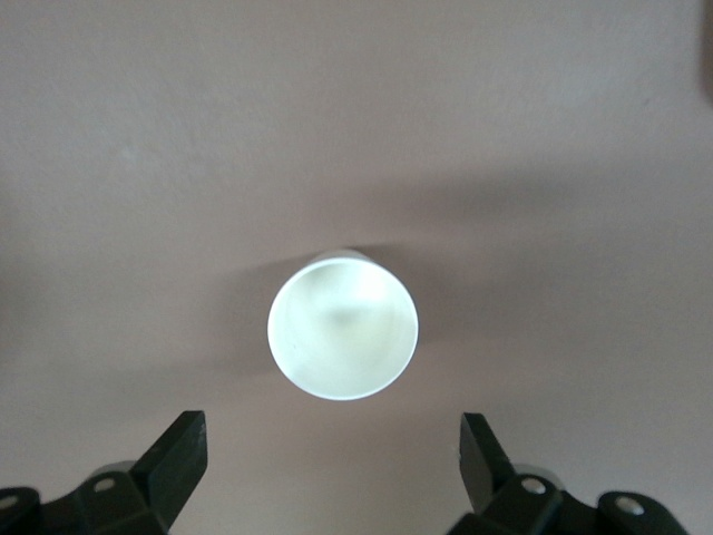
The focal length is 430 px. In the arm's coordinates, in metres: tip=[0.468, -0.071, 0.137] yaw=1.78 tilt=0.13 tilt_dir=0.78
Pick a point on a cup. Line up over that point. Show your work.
Cup: at (344, 326)
Going straight down, the gripper lands at: (330, 320)
Gap right in the picture ≈ 0.010 m
Gap up in the picture ≈ -0.004 m
Picture right, in the arm's axes = (cos(yaw), sin(yaw)) = (cos(1.78), sin(1.78)) = (-0.208, 0.978)
Picture up, in the arm's axes = (-sin(yaw), cos(yaw)) = (-0.978, -0.208)
Move = gap right · picture right + gap up · picture up = 0.010 · (-0.208, 0.978) + (-0.004) · (-0.978, -0.208) = (0.002, 0.011) m
Goal = tip + move = (0.468, -0.071) + (0.002, 0.011) = (0.470, -0.060) m
Distance to move = √(0.002² + 0.011²) = 0.011 m
Lined up before moving (within 0.02 m)? 0.011 < 0.02, so yes
